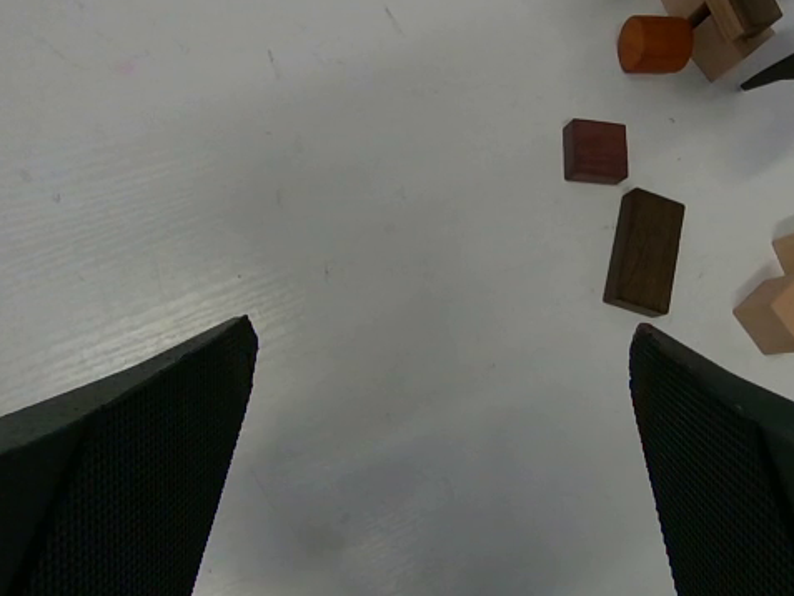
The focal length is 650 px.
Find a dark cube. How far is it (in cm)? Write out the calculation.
Position in the image: (595, 152)
Edge pixels: (563, 151), (626, 151)
Size in pixels = 626 - 563 = 63 px
Real size: about 3.3 cm
Depth = focal length * real size / size in pixels = 650 * 3.3 / 63 = 34.0 cm
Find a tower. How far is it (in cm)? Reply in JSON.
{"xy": [731, 20], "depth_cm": 33.7}
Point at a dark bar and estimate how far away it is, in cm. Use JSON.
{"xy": [645, 252], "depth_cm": 32.2}
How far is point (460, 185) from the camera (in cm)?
31.8
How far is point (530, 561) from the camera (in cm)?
28.8
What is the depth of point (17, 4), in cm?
28.2
